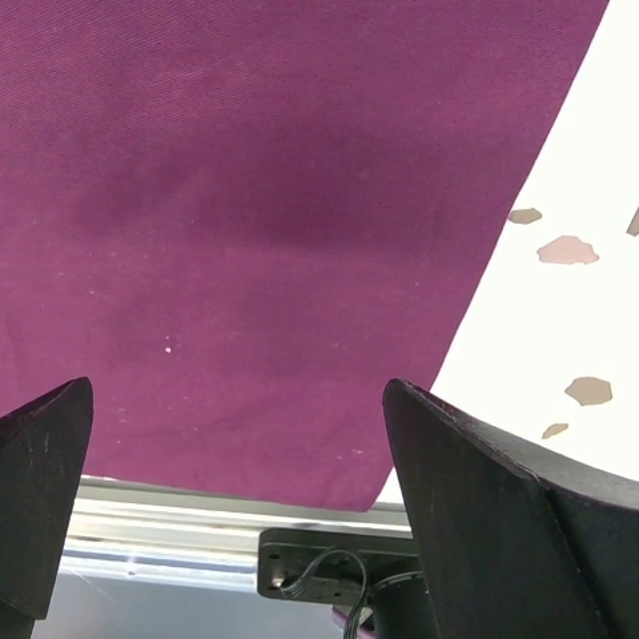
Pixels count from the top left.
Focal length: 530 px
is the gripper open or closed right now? open
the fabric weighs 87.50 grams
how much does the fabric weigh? 87.50 grams
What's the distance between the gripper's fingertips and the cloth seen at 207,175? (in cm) About 7.0 cm.
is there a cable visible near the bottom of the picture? yes
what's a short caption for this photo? purple cloth on a speckled white surface
